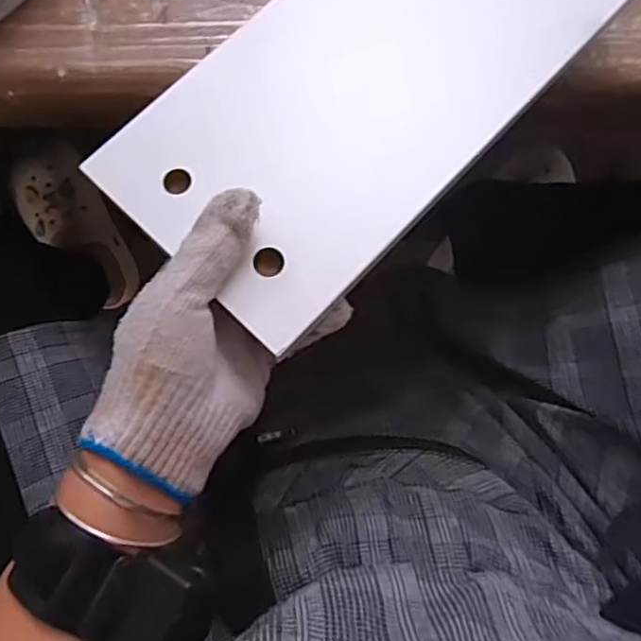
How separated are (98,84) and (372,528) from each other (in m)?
0.289

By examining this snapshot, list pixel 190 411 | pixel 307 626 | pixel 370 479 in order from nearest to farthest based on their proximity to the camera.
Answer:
1. pixel 307 626
2. pixel 190 411
3. pixel 370 479

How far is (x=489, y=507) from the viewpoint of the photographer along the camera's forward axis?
40.5cm

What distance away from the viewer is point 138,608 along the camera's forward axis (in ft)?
0.810

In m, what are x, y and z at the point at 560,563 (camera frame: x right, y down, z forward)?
(0.123, 0.127, 0.390)

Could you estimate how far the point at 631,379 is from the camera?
45.5 centimetres

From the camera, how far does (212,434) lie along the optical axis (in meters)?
0.291

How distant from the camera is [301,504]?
39.9 centimetres

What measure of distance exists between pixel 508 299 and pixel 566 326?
0.159ft

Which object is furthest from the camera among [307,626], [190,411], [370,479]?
[370,479]

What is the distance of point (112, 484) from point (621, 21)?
38.6 centimetres

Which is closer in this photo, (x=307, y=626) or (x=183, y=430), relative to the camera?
(x=307, y=626)

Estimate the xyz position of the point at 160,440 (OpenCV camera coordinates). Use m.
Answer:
(-0.071, 0.051, 0.273)

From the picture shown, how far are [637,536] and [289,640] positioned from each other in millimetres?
272

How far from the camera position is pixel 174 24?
33.9 centimetres

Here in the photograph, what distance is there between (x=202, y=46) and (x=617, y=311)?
0.332 m

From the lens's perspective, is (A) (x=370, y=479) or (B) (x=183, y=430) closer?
(B) (x=183, y=430)

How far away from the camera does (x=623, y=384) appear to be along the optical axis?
0.454 meters

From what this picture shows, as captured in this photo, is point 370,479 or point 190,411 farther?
point 370,479

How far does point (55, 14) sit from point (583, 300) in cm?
40.8

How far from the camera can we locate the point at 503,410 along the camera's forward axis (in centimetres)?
48.3

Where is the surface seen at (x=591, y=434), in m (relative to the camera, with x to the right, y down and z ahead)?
(0.167, 0.069, 0.456)

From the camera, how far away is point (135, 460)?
0.885 ft
